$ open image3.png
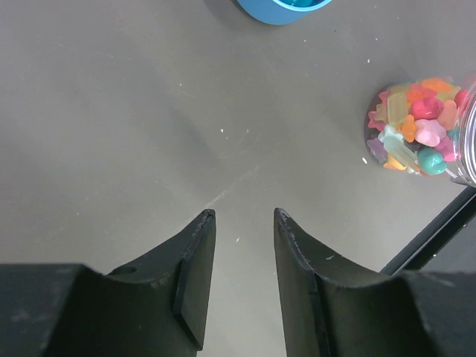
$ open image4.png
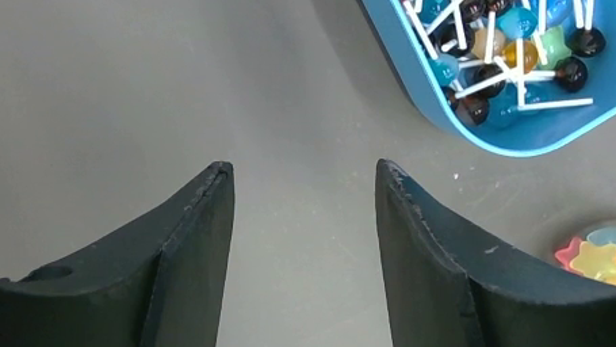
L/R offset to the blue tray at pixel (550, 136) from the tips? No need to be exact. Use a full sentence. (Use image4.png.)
Lining my fingers up with the blue tray at pixel (550, 136) takes a sideways move of 0.10 m to the right.
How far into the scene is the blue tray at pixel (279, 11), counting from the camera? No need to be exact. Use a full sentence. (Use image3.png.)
The distance between the lens and the blue tray at pixel (279, 11) is 0.19 m.
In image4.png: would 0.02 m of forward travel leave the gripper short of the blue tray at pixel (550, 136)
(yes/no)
Yes.
